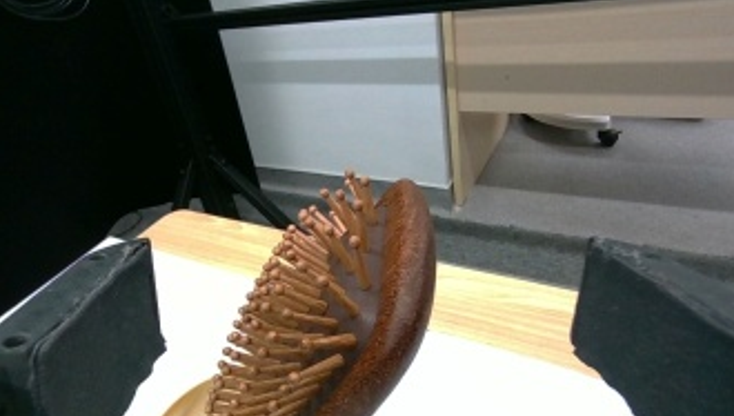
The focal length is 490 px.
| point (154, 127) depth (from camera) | 148.9 cm |
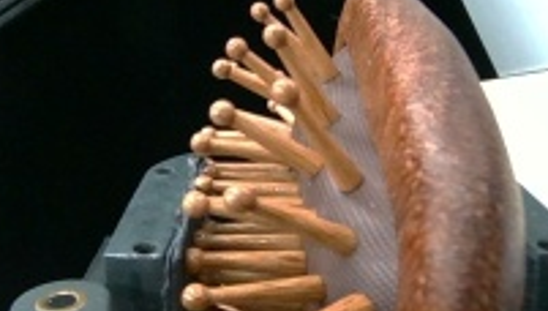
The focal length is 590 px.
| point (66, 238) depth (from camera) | 127.9 cm |
